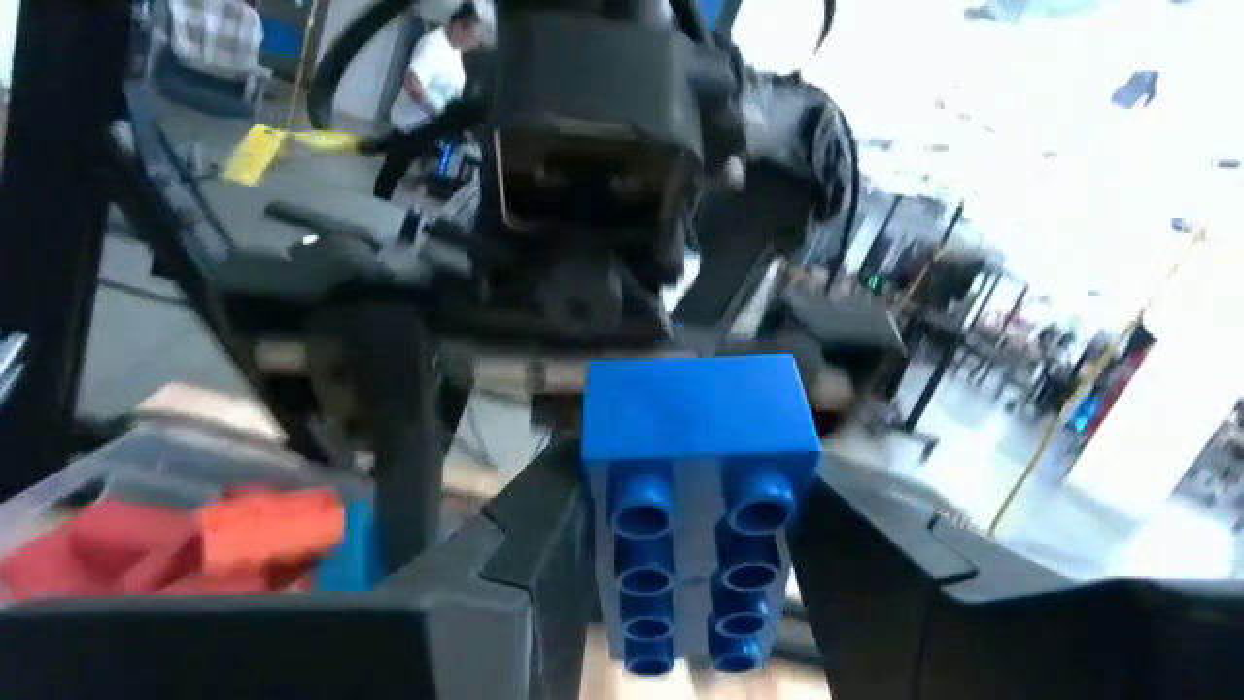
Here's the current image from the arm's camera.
Side to side, the width of the glossy blue plastic toy brick @ (702, 446) is about 28 millimeters.
The orange block @ (282, 525) and the glossy blue plastic toy brick @ (702, 446) sit about 315 millimeters from each other.
